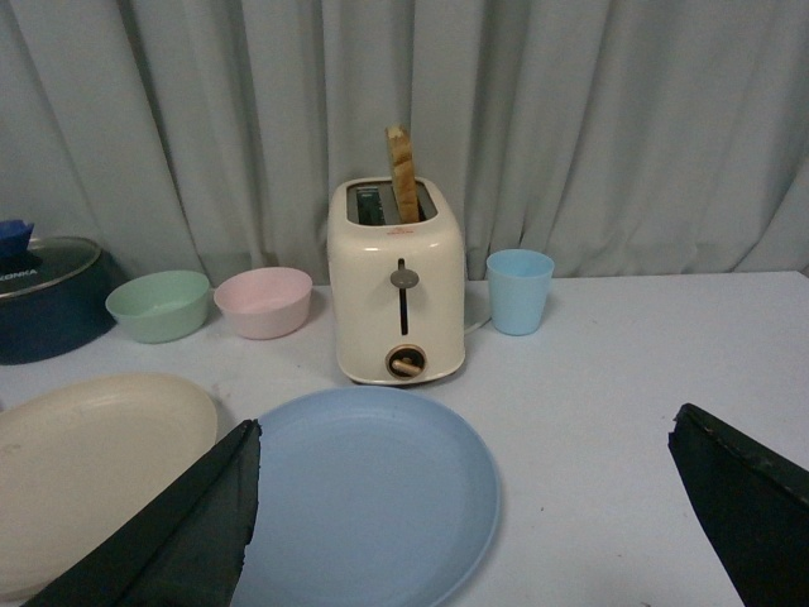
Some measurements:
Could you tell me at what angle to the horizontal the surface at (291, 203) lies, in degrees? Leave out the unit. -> 86
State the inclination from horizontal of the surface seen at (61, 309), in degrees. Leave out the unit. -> 84
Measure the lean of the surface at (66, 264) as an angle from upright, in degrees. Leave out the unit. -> 82
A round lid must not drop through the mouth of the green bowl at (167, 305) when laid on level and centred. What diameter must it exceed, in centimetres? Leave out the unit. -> 10
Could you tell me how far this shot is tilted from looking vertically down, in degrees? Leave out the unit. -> 60
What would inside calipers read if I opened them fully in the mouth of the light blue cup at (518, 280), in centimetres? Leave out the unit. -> 7
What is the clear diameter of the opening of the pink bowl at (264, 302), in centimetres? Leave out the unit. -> 10
